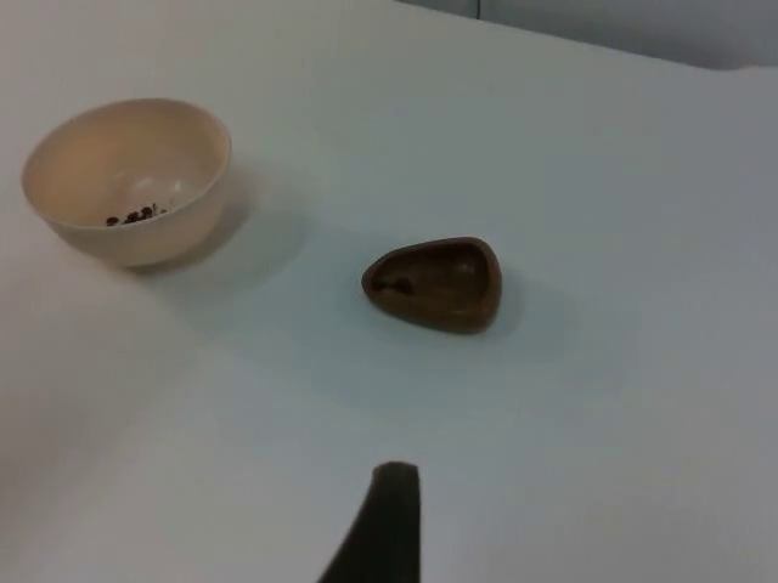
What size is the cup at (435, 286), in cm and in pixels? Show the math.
Actual span ≈ 9.5 cm
Opposite edges: (361, 286), (501, 286)
Span in the image = 501 - 361 = 140 px
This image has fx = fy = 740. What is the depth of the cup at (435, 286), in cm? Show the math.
Distance = focal length × actual span / span in the image = 740 × 9.5 / 140 = 50.2 cm
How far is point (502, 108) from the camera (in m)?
0.668
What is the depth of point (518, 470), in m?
0.429
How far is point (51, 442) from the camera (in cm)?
45.6
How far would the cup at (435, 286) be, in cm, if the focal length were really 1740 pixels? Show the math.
Distance = focal length × actual span / span in the image = 1740 × 9.5 / 140 = 118.1 cm
